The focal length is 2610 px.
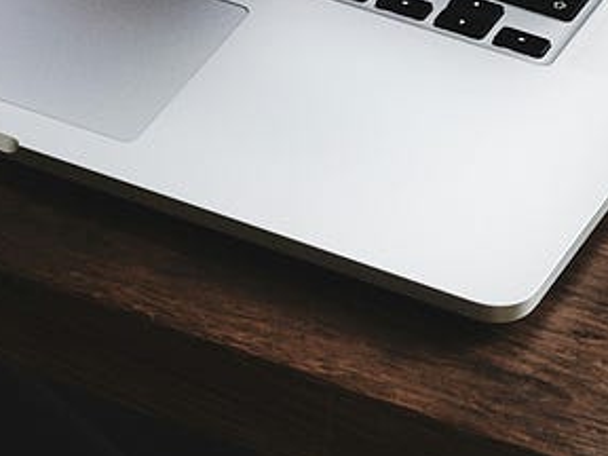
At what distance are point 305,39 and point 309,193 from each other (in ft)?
0.25

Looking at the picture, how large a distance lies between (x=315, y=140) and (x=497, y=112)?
6 cm

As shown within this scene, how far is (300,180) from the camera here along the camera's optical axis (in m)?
0.77

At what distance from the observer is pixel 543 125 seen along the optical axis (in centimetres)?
80

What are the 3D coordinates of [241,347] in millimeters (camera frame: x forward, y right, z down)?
(743, -18, 34)

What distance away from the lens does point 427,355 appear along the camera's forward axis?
747 millimetres

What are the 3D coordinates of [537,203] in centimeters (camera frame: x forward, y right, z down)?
(77, 7, -1)

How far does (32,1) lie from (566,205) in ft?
0.62

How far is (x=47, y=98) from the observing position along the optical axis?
0.80 m

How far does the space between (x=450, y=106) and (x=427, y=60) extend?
24 millimetres

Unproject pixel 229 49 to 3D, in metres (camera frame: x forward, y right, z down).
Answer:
(0.82, -0.02, -0.06)

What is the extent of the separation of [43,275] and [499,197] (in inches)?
5.3

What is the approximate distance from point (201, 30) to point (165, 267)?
0.31 ft

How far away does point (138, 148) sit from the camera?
78 cm

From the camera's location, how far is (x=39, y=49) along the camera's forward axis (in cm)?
82

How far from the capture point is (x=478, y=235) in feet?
2.49

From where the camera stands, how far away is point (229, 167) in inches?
30.6

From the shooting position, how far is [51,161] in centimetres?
78
